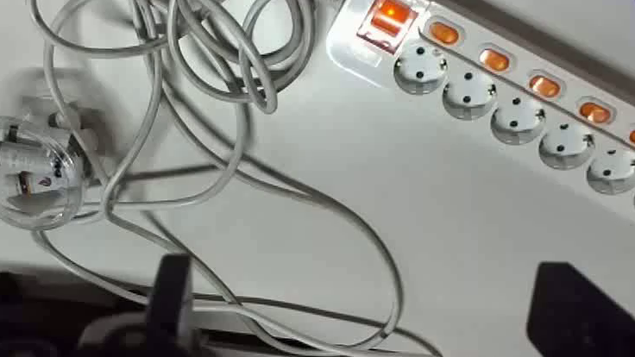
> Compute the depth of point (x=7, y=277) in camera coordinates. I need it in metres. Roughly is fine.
0.73 m
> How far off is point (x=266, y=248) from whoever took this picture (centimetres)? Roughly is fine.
65 cm
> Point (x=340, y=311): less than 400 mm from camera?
No
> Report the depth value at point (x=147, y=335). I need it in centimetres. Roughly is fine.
11 cm
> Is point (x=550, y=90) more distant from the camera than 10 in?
Yes
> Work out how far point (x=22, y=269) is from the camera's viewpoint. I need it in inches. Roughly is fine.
28 in
